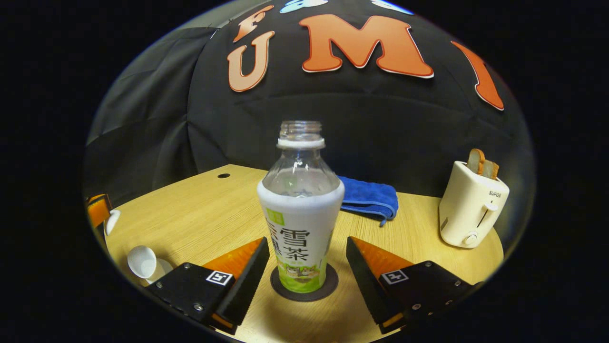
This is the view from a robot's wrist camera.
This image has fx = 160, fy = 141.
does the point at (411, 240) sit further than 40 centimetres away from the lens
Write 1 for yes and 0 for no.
0
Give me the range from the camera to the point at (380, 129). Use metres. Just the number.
0.31
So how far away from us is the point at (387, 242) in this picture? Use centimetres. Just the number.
21
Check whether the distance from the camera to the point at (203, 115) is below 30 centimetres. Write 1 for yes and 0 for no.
0
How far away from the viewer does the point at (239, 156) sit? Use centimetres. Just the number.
57
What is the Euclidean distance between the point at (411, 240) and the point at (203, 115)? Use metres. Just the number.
0.93
